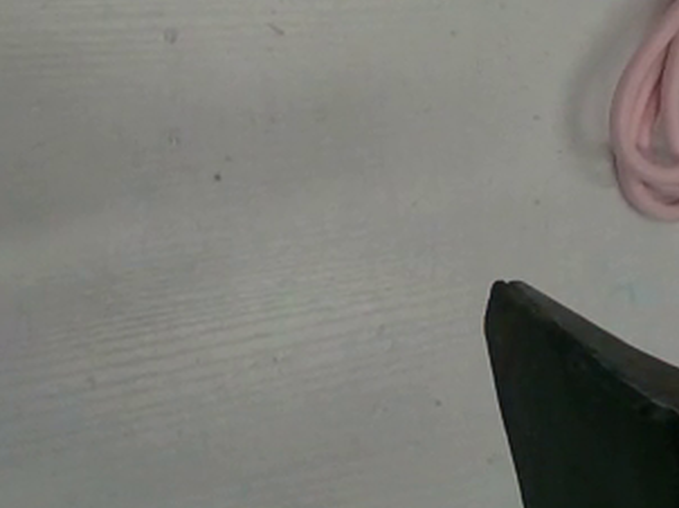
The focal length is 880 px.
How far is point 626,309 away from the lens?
344 mm

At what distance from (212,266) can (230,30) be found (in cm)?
7.3

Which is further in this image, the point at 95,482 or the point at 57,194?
the point at 95,482

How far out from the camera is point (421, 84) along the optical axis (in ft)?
0.957

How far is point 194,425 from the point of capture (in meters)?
0.280

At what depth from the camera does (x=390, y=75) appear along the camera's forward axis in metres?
0.286

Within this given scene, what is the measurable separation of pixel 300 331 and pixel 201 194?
0.057 metres

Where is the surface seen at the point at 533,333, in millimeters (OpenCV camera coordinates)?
(27, 11, 126)

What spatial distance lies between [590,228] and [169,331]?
6.29 inches

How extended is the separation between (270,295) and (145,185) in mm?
55

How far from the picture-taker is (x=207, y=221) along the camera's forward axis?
10.62 inches

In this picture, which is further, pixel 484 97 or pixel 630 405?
pixel 484 97

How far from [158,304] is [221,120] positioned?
0.195 feet

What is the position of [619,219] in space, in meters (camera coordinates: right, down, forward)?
(0.104, -0.014, 0.336)

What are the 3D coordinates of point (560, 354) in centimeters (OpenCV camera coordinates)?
(2.8, 1.2, 11.5)

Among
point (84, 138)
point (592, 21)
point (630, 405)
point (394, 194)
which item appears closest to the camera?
point (630, 405)

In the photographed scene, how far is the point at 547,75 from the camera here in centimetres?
31.2

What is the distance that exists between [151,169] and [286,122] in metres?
0.045

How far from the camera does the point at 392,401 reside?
309 millimetres

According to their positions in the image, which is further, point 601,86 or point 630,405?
point 601,86

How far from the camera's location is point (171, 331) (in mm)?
272

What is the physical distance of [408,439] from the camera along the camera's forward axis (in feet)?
1.031

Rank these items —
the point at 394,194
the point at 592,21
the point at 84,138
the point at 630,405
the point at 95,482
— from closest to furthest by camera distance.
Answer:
the point at 630,405 → the point at 84,138 → the point at 95,482 → the point at 394,194 → the point at 592,21
